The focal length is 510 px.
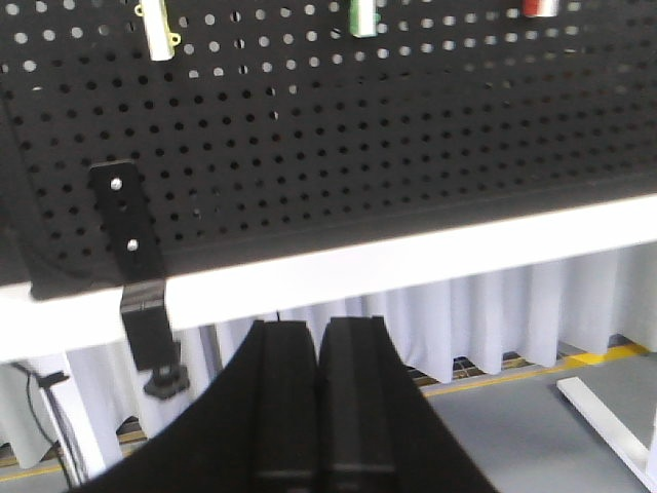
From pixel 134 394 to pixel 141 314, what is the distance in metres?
1.021

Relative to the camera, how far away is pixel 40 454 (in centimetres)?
128.3

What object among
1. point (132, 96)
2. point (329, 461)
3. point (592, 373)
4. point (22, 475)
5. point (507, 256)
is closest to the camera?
point (329, 461)

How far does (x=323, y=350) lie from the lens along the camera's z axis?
0.105 meters

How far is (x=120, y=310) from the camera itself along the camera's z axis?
1.151 ft

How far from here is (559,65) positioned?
0.375m

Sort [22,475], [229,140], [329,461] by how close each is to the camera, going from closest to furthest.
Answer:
1. [329,461]
2. [229,140]
3. [22,475]

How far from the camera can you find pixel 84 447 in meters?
0.709

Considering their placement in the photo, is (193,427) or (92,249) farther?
(92,249)

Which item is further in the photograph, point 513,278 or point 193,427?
point 513,278

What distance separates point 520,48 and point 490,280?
102.8 cm

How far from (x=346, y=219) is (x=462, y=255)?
100 mm

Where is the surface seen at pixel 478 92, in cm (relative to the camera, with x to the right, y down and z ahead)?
(11.9, -9.6, 37.1)

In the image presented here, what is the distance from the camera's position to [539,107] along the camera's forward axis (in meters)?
0.385

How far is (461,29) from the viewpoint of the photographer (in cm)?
35.1

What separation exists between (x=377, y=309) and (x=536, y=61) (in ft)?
3.045

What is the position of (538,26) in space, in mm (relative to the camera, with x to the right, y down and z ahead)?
(158, -140, 361)

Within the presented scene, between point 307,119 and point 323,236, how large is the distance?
9.3 cm

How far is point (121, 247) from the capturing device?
362 mm

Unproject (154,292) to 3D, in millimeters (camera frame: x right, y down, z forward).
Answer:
(-116, 49, 364)

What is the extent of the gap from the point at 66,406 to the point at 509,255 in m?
0.599

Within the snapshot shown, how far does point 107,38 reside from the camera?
31.2cm
